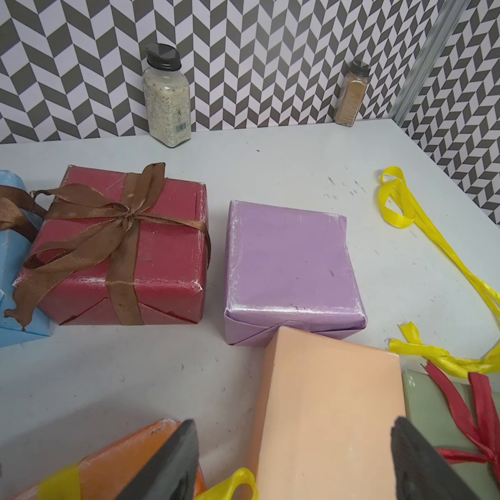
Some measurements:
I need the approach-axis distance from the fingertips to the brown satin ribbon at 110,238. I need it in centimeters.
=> 16.6 centimeters
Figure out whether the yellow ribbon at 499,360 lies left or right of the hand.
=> Right
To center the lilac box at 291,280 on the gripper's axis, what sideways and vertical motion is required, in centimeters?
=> 1.6 centimeters right, 5.1 centimeters down
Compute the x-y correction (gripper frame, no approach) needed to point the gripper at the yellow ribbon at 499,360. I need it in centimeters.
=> 30.7 centimeters right, 19.6 centimeters down
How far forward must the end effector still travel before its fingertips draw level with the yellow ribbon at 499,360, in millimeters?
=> 224 millimeters
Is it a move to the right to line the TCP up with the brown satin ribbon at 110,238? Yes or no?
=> No
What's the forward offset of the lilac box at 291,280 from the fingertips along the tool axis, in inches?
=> 6.9 inches
